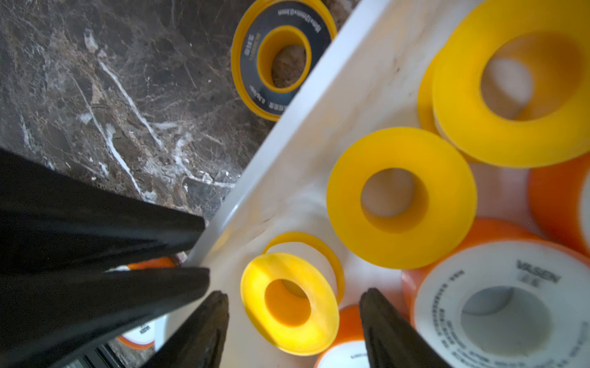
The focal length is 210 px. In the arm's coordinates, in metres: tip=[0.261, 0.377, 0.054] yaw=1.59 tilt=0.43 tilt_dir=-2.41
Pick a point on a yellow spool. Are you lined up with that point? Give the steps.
Yellow spool: pixel (289, 302)
Spot straight below the gripper: (302, 283)
Error right in the picture ≈ -0.009 m
Error up in the picture ≈ -0.019 m
Picture right, in the arm's axes = (cos(yaw), sin(yaw)) = (cos(1.59), sin(1.59)) = (-0.019, 1.000)
Picture up, in the arm's axes = (-sin(yaw), cos(yaw)) = (-1.000, -0.019)
Move = error right × picture right + error up × picture up = -0.009 × (-0.019, 1.000) + (-0.019) × (-1.000, -0.019) = (0.019, -0.009) m
Goal = tip + move = (0.261, 0.377) + (0.019, -0.009) = (0.280, 0.368) m
Length of the move = √(0.019² + (-0.009)²) = 0.021 m
Lined up (within 0.02 m)? 0.021 ≥ 0.02, so no
